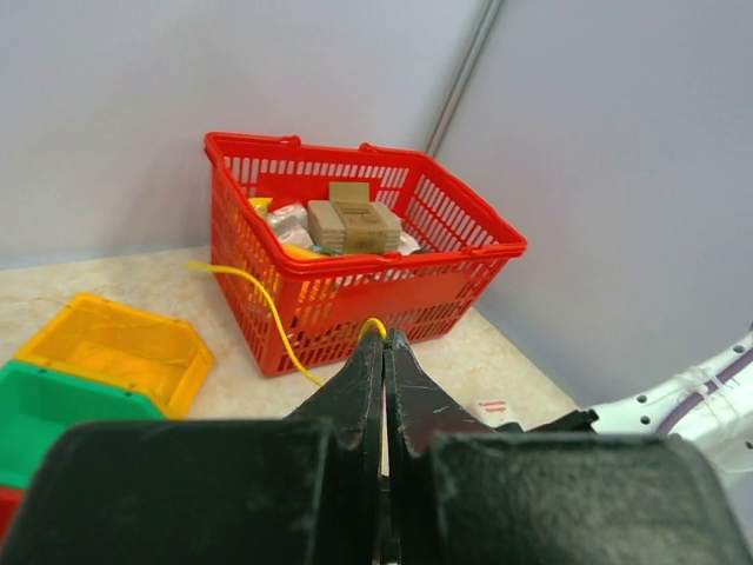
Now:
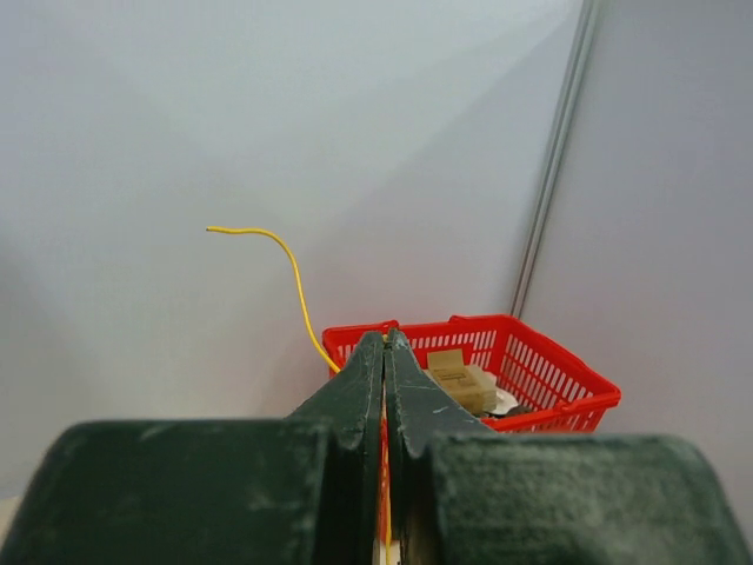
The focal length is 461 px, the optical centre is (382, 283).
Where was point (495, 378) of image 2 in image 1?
[400, 220]
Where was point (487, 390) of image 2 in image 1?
[392, 229]
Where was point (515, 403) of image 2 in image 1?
[418, 246]
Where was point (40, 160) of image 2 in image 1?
out of view
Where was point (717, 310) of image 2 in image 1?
[633, 172]
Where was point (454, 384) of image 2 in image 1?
[357, 219]
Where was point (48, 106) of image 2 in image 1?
out of view
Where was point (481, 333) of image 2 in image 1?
[392, 169]
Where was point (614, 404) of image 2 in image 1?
[518, 254]
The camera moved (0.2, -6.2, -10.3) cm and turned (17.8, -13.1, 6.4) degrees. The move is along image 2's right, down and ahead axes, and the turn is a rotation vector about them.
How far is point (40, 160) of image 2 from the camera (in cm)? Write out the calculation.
Same point in image 1: out of view, so can't triangulate
Estimated depth ≈ 58.5 cm
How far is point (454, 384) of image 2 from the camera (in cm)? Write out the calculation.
Same point in image 1: (357, 219)
Lens distortion: small
Without the rotation = (357, 219) rotated by (-17.8, 13.1, -6.4) degrees = (465, 361)
Parallax in y = 361 - 384 = -23 px
Pixels from centre = 361 - 283 = 78 px
Depth = (focal length · move down - pixels from centre · move ahead) / parallax = (461 · (-6.2) - 78 · (-10.3)) / (-23) = (-2858.2 - (-803.4)) / (-23) = -2054.8 / (-23) = 89.3 cm
